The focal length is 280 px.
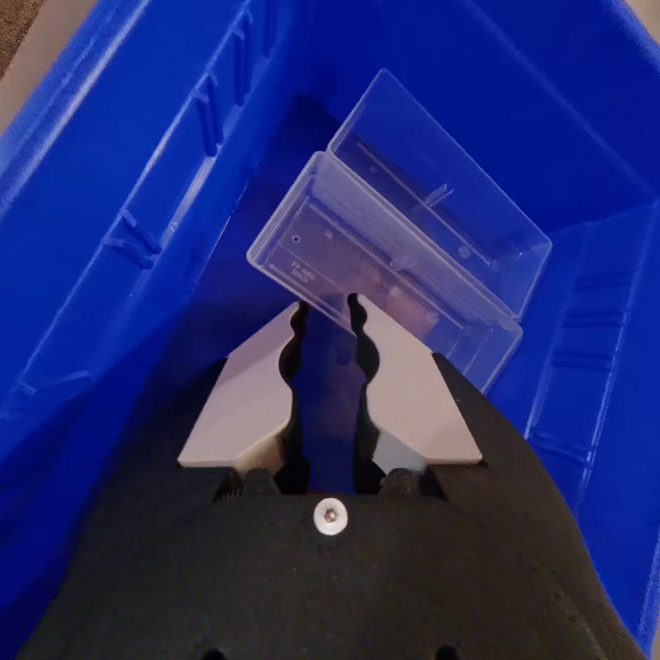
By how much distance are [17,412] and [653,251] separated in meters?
0.256

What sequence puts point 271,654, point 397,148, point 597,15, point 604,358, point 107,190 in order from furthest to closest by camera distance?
point 397,148, point 604,358, point 597,15, point 107,190, point 271,654

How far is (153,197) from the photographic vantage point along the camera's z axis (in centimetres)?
7.9

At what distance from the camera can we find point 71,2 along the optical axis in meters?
0.129

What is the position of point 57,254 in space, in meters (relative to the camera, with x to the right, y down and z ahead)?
(-0.056, -0.015, 0.057)

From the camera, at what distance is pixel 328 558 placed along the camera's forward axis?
0.045m

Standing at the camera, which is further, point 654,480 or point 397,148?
point 397,148

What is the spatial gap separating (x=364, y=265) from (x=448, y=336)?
0.073 metres

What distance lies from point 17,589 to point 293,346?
13.0 centimetres

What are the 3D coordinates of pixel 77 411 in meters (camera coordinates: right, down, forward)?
(-0.083, 0.027, 0.091)

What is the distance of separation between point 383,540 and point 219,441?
0.042 meters

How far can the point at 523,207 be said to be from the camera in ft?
0.569

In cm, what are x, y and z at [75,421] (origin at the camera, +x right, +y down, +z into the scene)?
(-8.5, 3.0, 9.2)

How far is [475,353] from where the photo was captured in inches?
6.70

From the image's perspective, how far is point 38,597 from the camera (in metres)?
0.112

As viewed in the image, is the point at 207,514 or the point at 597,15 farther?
the point at 597,15

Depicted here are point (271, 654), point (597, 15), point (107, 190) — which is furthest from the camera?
point (597, 15)

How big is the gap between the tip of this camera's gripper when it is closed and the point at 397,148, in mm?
99

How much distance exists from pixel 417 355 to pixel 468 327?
106mm

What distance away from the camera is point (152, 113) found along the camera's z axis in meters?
0.065

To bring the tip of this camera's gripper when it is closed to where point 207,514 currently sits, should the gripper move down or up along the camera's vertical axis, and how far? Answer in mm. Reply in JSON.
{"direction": "down", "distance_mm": 50}

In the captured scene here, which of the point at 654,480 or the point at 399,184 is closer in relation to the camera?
the point at 654,480

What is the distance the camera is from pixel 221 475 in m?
0.061

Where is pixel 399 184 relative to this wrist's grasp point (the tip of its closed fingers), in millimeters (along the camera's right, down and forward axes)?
(44, -77, 25)

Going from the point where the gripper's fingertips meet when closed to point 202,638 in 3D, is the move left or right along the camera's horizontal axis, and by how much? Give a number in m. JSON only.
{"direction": "left", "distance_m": 0.018}

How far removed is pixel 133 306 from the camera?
0.310 feet

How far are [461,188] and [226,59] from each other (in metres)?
0.138
